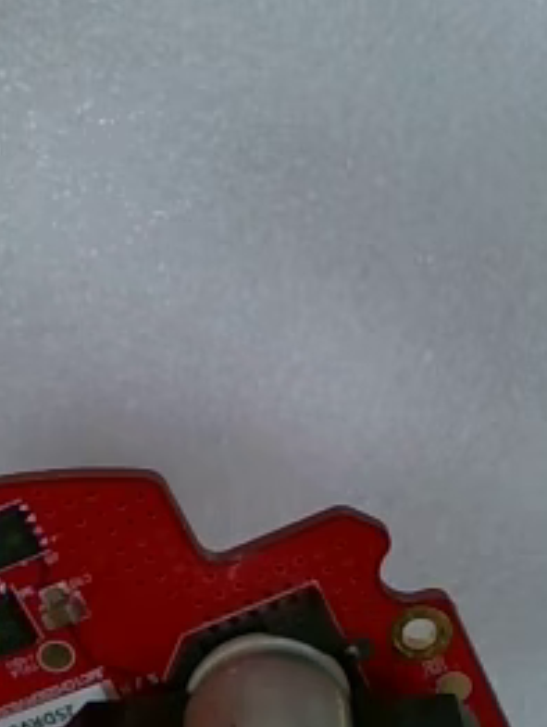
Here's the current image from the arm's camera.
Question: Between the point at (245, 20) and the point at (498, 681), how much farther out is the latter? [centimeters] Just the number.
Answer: 4.7

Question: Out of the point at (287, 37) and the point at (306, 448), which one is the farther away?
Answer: point at (306, 448)

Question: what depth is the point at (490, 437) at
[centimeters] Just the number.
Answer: 15.2

